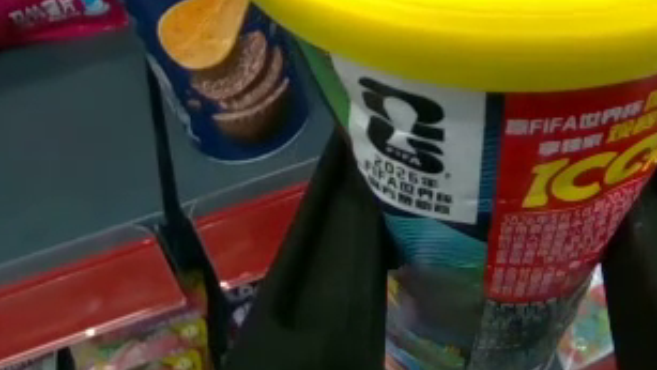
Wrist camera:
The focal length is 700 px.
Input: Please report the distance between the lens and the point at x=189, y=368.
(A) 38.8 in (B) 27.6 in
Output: (B) 27.6 in
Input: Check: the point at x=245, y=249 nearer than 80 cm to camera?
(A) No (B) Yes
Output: (B) Yes
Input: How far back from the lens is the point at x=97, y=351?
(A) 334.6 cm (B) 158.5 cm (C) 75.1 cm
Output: (C) 75.1 cm
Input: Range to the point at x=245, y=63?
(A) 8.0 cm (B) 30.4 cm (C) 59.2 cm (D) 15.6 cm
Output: (B) 30.4 cm
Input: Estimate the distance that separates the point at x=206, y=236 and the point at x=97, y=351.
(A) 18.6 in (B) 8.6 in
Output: (A) 18.6 in
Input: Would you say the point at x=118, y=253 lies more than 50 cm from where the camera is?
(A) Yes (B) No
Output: (B) No
